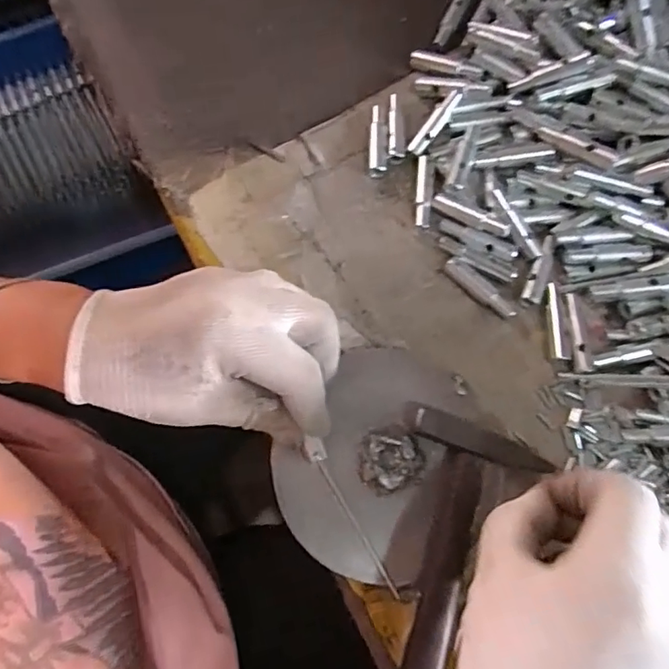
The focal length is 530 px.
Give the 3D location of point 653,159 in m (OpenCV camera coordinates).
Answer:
(0.200, -0.110, 0.330)

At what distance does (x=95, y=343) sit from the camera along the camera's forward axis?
0.802 feet

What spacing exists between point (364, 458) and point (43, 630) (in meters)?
0.165

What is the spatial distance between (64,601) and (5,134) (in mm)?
558

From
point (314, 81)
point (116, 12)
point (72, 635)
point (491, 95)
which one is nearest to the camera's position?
point (72, 635)

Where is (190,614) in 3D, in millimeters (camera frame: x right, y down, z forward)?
(-90, 174, 327)

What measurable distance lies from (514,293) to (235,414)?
7.47 inches

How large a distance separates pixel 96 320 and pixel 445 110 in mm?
259

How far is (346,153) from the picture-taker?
352 millimetres

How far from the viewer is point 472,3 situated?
0.386m

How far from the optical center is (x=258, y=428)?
0.276 m

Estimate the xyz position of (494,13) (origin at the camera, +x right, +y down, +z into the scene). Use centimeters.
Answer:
(11.5, -23.0, 37.7)

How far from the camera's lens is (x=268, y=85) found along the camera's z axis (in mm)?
526

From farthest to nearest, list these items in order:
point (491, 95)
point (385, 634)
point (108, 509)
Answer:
point (491, 95), point (108, 509), point (385, 634)

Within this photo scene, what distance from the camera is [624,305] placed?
32.4 centimetres

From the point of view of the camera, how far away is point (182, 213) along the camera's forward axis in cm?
33.4

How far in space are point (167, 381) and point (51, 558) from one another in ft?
0.325

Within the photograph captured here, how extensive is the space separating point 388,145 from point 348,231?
0.215ft

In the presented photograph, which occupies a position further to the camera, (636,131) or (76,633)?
(636,131)

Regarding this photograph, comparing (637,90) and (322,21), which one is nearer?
(637,90)

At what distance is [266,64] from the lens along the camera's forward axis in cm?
50.6

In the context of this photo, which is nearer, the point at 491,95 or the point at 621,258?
the point at 621,258

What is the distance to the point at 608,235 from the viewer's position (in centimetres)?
33.1
